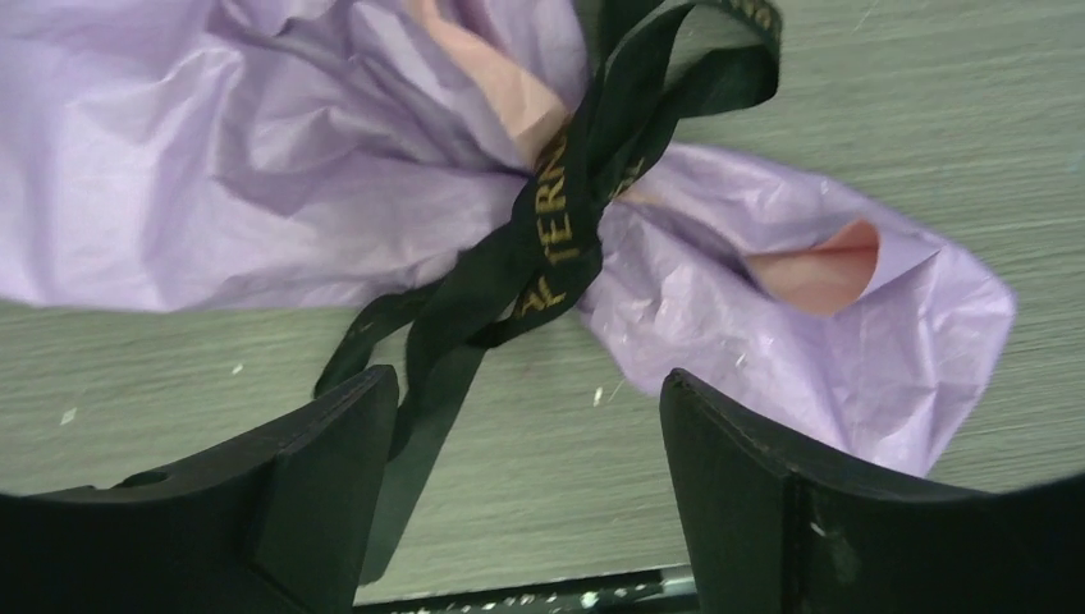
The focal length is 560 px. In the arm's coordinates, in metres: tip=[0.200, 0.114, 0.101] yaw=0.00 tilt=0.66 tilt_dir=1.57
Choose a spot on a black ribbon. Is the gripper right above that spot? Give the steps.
Black ribbon: pixel (529, 269)
Where the gripper would land: (526, 343)
Error right in the image ≈ 0.001 m
Error up in the image ≈ 0.026 m
Image right, in the arm's axes = (cos(yaw), sin(yaw)) = (cos(0.00), sin(0.00)) = (1.000, 0.000)
Image up, in the arm's axes = (-sin(yaw), cos(yaw)) = (0.000, 1.000)
Move = error right × image right + error up × image up = 0.001 × (1.000, 0.000) + 0.026 × (0.000, 1.000) = (0.001, 0.026) m
New position = tip + move = (0.200, 0.114) + (0.001, 0.026) = (0.201, 0.140) m
Length of the move = √(0.001² + 0.026²) = 0.026 m
Lined up (within 0.02 m)? 0.026 ≥ 0.02, so no
